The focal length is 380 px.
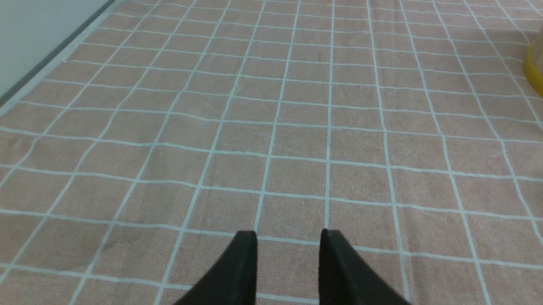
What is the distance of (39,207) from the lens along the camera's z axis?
270 mm

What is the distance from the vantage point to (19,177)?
0.954ft

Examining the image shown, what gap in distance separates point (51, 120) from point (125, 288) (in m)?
0.193

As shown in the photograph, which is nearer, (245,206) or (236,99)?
(245,206)

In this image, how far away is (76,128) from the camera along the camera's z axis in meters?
0.335

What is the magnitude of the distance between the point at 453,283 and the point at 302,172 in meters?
0.127

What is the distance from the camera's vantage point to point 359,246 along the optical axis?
0.831 ft

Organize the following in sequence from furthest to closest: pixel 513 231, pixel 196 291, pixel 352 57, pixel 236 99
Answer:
pixel 352 57, pixel 236 99, pixel 513 231, pixel 196 291

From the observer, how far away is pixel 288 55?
0.435 metres

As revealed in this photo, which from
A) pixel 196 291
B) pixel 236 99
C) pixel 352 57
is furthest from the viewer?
pixel 352 57

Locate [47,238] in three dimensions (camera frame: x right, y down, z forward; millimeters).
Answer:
(-148, 53, 252)

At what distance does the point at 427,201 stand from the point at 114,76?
32.2 cm

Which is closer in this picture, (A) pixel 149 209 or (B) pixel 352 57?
(A) pixel 149 209

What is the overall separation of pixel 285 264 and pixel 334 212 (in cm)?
5.6

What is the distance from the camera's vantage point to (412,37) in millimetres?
473

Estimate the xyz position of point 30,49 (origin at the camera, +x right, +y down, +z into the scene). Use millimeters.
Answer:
(-259, -115, 410)

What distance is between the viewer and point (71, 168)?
0.299 meters

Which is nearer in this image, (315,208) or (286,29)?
(315,208)

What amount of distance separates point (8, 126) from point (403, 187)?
33.6 cm

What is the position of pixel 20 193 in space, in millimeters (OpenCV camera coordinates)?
(-183, 26, 279)

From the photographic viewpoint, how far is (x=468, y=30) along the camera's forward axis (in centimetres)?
48.9

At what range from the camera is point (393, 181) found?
29.5 cm

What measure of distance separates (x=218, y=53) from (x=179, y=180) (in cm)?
20.0
